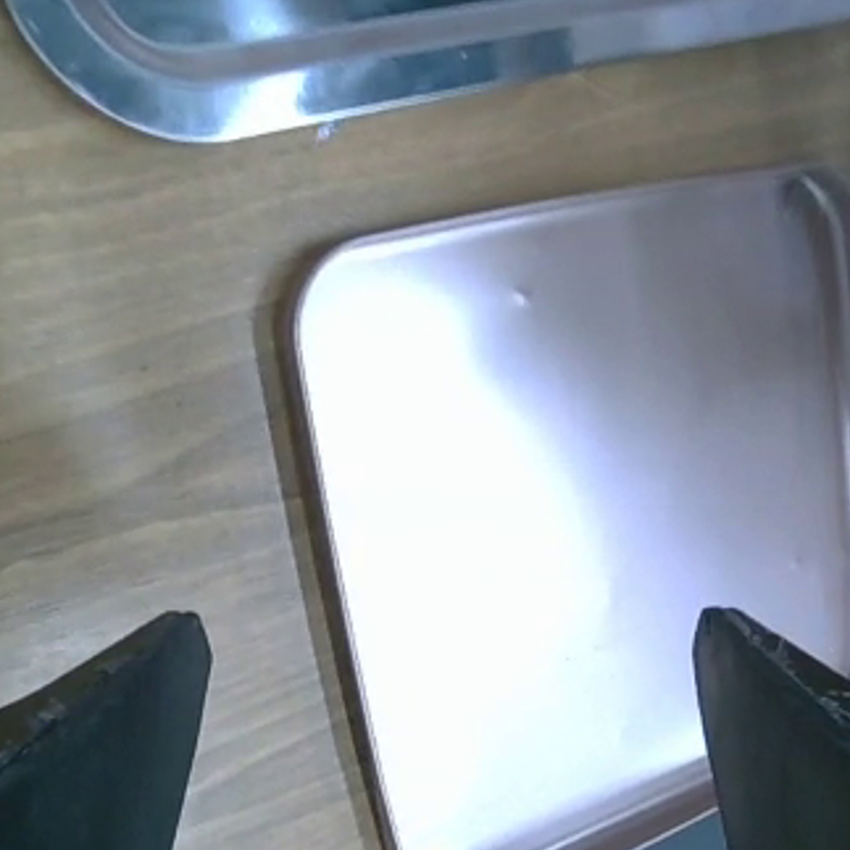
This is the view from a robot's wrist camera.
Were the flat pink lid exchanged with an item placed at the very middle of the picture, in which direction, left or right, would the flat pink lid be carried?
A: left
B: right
A
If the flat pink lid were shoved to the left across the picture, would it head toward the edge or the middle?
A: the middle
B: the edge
A
